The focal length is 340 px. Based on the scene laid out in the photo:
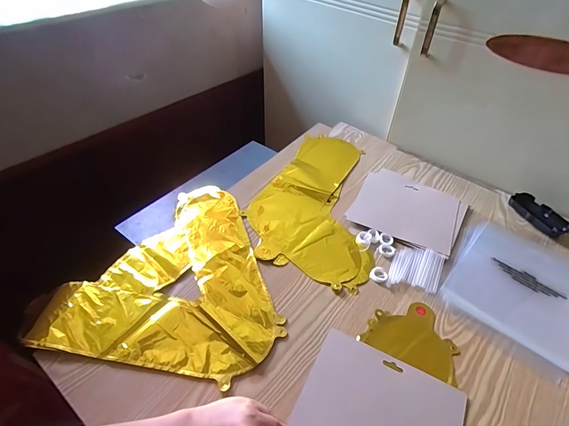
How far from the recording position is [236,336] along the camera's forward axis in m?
0.49

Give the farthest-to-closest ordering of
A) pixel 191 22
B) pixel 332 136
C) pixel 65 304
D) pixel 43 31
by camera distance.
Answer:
pixel 191 22 → pixel 332 136 → pixel 43 31 → pixel 65 304

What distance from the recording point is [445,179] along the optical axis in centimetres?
77.5

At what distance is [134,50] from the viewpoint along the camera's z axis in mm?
907

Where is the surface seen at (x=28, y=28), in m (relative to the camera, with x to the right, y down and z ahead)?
(-0.463, -0.334, 0.615)

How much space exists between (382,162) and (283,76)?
51.1cm

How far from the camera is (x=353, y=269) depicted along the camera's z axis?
0.59 meters

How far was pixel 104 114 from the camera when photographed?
0.93 meters

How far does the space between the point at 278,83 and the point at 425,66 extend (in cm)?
54.4

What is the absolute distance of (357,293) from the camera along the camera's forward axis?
0.56 meters

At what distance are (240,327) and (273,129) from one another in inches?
34.13

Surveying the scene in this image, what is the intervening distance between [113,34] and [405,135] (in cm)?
74.6

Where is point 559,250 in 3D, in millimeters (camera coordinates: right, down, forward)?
(517, 71, 639)

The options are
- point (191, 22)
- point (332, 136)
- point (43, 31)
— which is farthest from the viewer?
point (191, 22)

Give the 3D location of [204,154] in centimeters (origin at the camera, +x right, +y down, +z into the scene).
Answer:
(-29.5, -21.4, 124.6)

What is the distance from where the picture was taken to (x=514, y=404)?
1.462ft

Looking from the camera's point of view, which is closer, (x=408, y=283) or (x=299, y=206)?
(x=408, y=283)

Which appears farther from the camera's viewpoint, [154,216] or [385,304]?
[154,216]

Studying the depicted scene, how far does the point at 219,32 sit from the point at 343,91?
0.45 m

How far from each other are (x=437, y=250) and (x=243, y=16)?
0.98 m

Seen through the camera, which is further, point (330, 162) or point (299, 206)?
point (330, 162)

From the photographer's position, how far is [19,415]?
33.97 inches

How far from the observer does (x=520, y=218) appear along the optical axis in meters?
0.69
